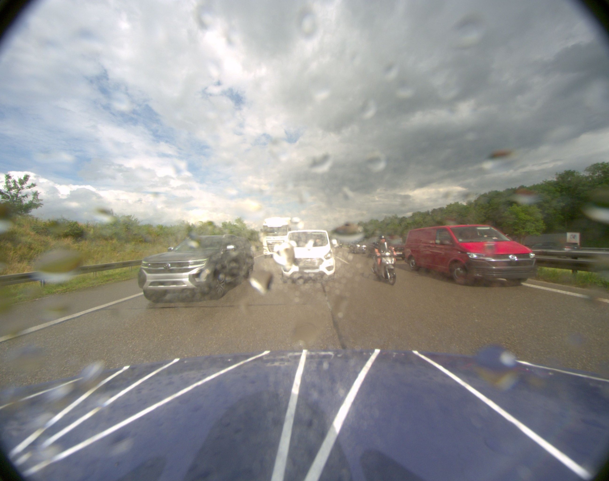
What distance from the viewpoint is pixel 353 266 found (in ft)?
42.2

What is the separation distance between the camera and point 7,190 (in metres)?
14.7

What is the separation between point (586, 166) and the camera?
199 ft

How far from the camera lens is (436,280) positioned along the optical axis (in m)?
7.93

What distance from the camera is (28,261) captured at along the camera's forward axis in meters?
11.3

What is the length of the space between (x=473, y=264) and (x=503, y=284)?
0.85 m

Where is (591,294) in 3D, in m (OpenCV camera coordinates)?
(7.38, 1.33, 5.52)

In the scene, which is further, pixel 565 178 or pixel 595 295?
pixel 565 178

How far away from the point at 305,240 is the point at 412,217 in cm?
7924

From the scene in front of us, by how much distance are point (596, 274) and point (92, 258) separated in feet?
80.9

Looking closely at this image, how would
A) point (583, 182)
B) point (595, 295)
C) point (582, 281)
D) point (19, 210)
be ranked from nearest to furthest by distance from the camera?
point (595, 295) → point (582, 281) → point (19, 210) → point (583, 182)

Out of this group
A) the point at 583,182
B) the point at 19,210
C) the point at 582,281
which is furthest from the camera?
the point at 583,182

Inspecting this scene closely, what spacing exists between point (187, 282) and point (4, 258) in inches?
507

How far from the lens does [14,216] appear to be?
14.0m

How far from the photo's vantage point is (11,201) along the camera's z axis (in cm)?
1503

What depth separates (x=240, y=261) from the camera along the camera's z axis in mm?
7985

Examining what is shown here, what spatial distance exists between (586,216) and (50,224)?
120 meters

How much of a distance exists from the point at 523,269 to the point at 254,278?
9.00 m

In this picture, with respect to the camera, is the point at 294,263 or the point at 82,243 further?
the point at 82,243

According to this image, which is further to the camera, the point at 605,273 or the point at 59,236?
the point at 59,236

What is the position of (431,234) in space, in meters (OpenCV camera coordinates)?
(4.84, -0.33, 8.22)

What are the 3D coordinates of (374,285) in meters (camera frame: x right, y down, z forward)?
(2.39, 1.48, 7.40)

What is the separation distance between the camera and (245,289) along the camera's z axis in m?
7.48
